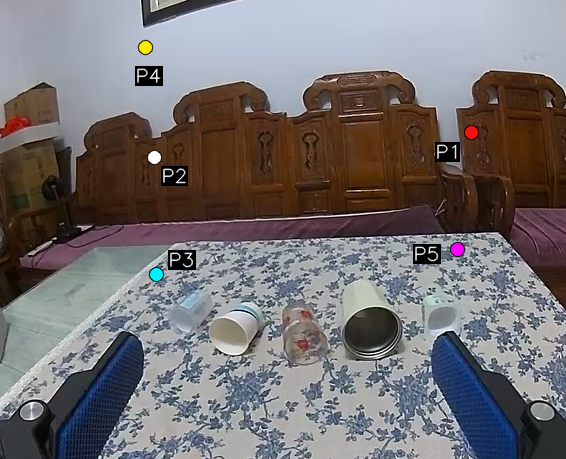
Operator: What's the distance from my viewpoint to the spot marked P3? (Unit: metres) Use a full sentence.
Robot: In camera coordinates, the spot marked P3 has a depth of 0.90 m.
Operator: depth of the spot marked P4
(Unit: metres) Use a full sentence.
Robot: The camera is separated from the spot marked P4 by 1.73 m.
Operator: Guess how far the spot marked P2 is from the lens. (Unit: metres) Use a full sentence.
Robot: The spot marked P2 appears at a camera distance of 1.85 m.
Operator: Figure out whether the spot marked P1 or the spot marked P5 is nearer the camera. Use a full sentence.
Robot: In this photo, of the spot marked P5 and the spot marked P1, the one closer to the camera is the spot marked P5.
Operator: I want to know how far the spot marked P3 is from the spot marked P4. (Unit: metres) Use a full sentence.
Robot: The estimated distance from the spot marked P4 to the spot marked P3 is 1.51 m.
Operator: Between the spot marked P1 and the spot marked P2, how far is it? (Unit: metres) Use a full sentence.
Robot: Going straight from the spot marked P2 to the spot marked P1 covers 1.63 m.
